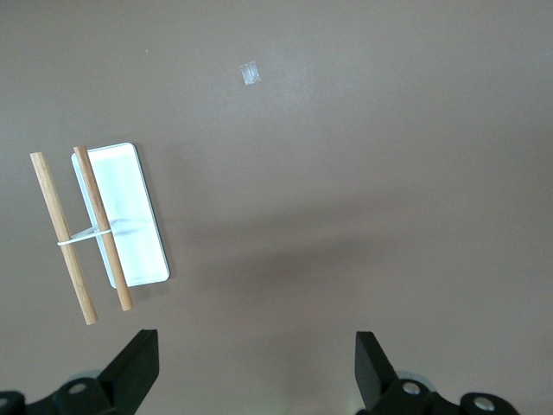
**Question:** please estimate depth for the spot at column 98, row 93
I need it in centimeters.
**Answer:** Approximately 52.7 centimeters

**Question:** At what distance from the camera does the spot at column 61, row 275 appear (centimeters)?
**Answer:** Approximately 59.5 centimeters

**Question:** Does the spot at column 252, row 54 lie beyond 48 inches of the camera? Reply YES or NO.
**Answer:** NO

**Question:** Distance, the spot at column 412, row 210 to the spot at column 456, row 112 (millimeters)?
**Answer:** Approximately 166 millimeters

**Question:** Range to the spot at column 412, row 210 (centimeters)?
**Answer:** Approximately 55.4 centimeters

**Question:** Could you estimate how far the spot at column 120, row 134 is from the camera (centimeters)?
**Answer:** Approximately 54.0 centimeters

